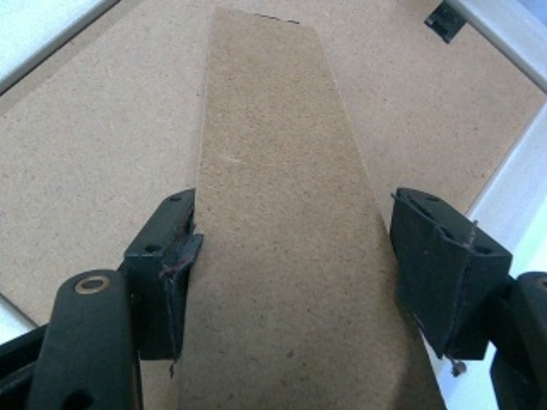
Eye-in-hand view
How far away does the spot at pixel (303, 310) sit from the point where this was shot?
(A) 0.080 metres
(B) 0.038 metres
A

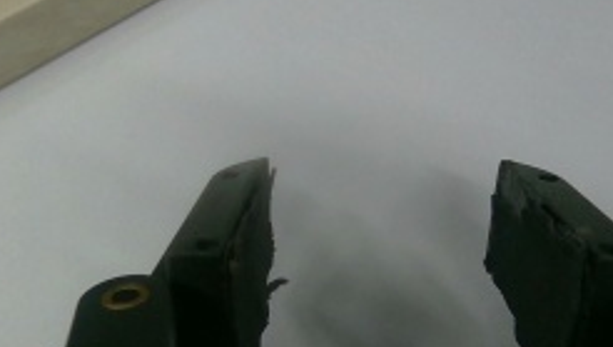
How far away does the spot at pixel (482, 223) sit from the point where this was shot?
(A) 0.066 metres
(B) 0.128 metres
B

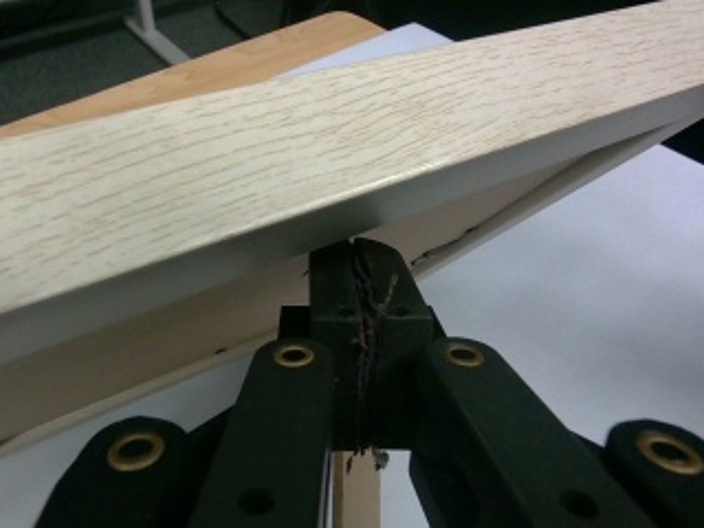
How far away does the spot at pixel (386, 381) sit from the point where this was shot?
(A) 0.045 metres
(B) 0.082 metres
B

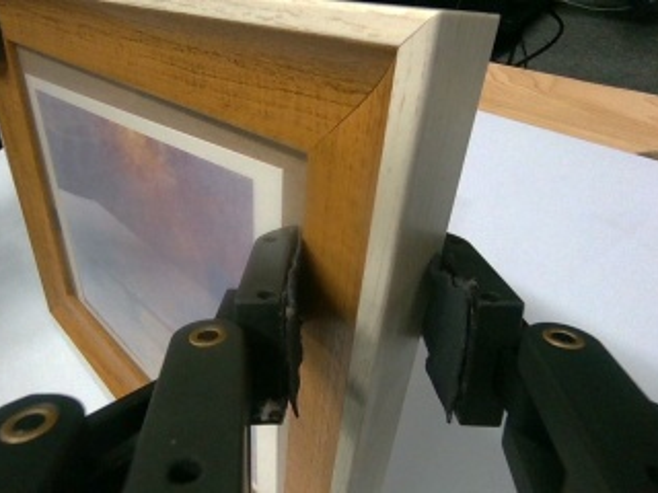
How far away does the spot at pixel (62, 237) sit from the point where this was shot?
(A) 0.876 metres
(B) 0.124 metres
(C) 0.238 metres
(D) 0.456 metres
C

